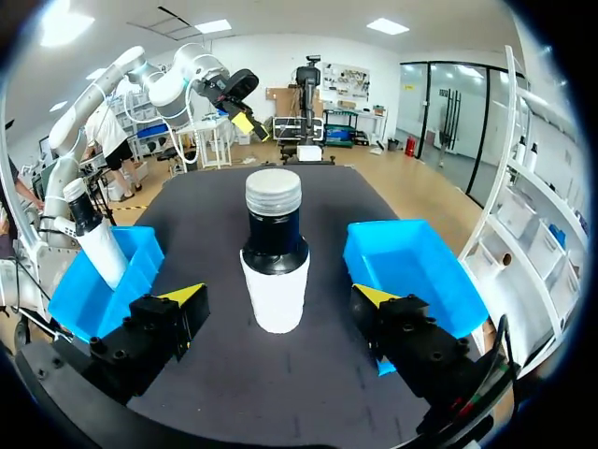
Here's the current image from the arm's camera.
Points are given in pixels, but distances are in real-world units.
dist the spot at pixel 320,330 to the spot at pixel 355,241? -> 13 centimeters
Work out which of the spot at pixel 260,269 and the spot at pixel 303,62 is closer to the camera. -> the spot at pixel 260,269
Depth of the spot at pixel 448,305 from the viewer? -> 22 centimeters
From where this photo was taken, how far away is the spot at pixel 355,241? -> 27 centimeters
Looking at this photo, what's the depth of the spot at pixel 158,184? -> 227 centimeters
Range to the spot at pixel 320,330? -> 23 centimeters
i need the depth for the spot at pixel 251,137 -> 374 centimeters
